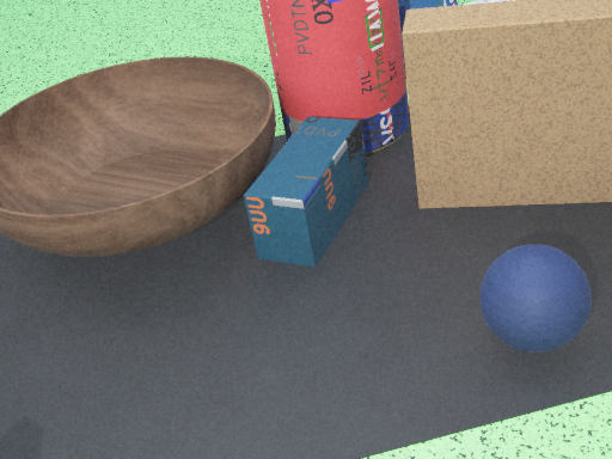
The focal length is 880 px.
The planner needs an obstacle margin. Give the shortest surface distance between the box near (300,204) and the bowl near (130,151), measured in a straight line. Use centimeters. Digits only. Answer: 1
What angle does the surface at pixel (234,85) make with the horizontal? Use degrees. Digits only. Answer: 79
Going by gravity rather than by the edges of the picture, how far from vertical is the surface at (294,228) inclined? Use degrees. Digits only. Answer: 0
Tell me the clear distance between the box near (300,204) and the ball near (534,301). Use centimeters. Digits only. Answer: 9
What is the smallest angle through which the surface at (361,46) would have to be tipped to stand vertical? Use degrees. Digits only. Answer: 0
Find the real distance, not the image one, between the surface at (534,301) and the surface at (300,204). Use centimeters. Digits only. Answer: 12
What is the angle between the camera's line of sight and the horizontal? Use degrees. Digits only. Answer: 35
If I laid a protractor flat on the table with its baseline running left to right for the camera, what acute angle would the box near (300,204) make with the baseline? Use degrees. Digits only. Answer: 66
